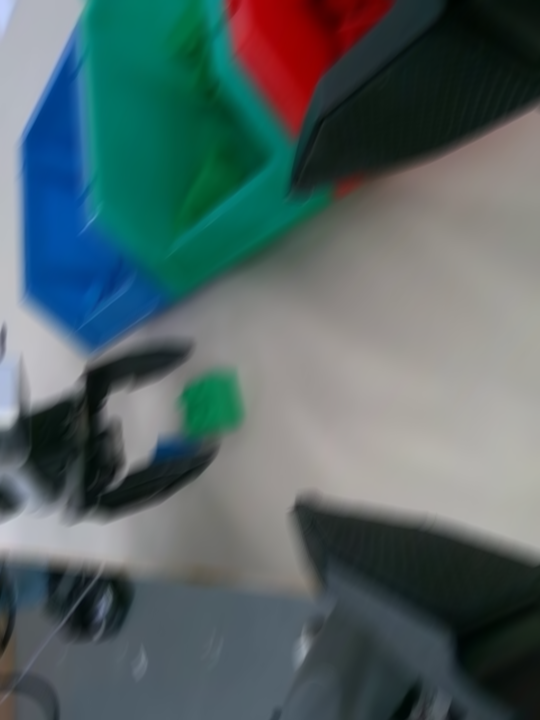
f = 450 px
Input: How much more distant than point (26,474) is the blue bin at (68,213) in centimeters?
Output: 10.1
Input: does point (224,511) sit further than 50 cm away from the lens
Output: No.
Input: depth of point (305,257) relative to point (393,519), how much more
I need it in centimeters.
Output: 14.8
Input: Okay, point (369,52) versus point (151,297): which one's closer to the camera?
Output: point (369,52)
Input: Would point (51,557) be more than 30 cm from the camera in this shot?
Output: Yes.
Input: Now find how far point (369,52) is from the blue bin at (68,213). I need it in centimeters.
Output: 34.3
